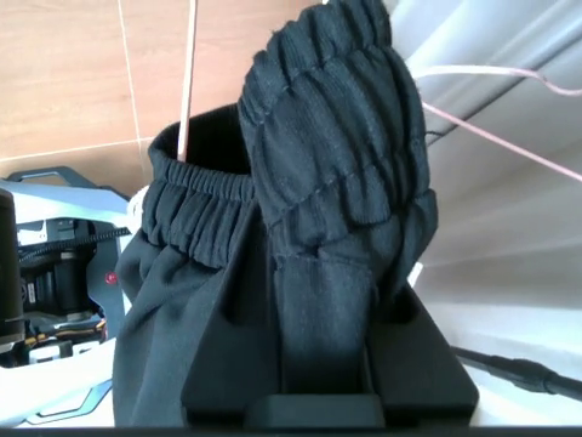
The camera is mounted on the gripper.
Operator: Find the distance between the spot at pixel [206, 52] and the camera. (Unit: inches) A rough figure will do.
Robot: 55
Operator: What is the depth separation between the spot at pixel [456, 230] and the spot at pixel [28, 24], the farther of the two? (Unit: inches) A rough figure will do.
Robot: 7
Operator: the depth at the spot at pixel [509, 251]? (Unit: inches) A rough figure will do.
Robot: 37
Operator: Estimate depth: the spot at pixel [484, 39]. (Unit: inches) A rough figure will do.
Robot: 33
Operator: Looking at this photo, is the spot at pixel [479, 248] or the spot at pixel [132, 100] farther from where the picture was taken?
Robot: spot at pixel [132, 100]
